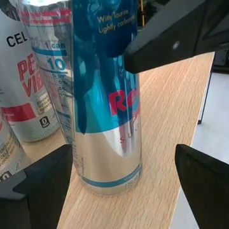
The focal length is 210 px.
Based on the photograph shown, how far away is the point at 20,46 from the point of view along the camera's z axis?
0.482 feet

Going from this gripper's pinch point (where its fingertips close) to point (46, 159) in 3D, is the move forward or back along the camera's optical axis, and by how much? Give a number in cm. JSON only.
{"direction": "back", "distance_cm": 2.8}

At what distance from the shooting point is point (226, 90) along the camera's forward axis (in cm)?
48.3

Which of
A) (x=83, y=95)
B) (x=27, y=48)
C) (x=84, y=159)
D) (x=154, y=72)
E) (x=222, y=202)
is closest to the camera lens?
(x=222, y=202)

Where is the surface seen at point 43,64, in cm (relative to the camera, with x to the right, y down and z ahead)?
(-3.5, -2.4, 9.8)

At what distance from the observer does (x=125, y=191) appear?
0.15m

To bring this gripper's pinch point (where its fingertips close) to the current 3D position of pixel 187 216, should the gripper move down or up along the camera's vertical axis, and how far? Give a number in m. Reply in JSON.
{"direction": "down", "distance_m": 0.115}

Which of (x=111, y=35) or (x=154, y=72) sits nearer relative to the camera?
(x=111, y=35)

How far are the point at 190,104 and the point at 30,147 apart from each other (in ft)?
0.56

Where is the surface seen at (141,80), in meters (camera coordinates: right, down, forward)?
(0.035, -0.044, 0.271)

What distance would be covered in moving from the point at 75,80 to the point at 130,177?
0.08 m

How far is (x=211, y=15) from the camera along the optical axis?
0.259 ft

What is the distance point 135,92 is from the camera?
109mm

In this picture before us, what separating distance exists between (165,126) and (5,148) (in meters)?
0.14

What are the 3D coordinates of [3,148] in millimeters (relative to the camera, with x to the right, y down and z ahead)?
(-79, 24, 142)

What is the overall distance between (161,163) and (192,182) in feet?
0.26

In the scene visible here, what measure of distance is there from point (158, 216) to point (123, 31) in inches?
4.51

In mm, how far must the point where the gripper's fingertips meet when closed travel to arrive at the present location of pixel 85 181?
50

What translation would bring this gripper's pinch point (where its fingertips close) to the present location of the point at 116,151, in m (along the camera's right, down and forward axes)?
(-0.003, 0.002, 0.012)

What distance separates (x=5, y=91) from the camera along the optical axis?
0.515ft

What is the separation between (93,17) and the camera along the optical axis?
3.09 inches

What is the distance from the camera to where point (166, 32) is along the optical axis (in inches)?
2.92

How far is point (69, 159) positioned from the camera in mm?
96

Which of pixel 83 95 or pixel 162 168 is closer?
pixel 83 95

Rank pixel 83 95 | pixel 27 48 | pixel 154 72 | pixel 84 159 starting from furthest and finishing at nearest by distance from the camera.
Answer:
pixel 154 72 → pixel 27 48 → pixel 84 159 → pixel 83 95

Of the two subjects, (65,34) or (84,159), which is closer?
(65,34)

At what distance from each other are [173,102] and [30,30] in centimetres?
17.5
